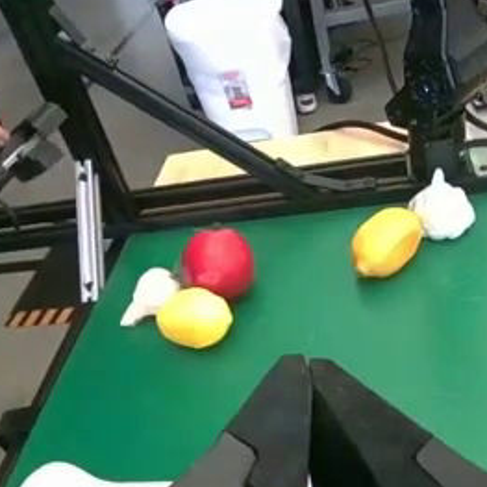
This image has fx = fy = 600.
Which side should I shove the lemon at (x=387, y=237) from, left or right, so it slides out of the frame across the more distant side edge? Answer: right
Starting from the centre of the picture, which direction leads away from the lemon, left or right? Answer: left
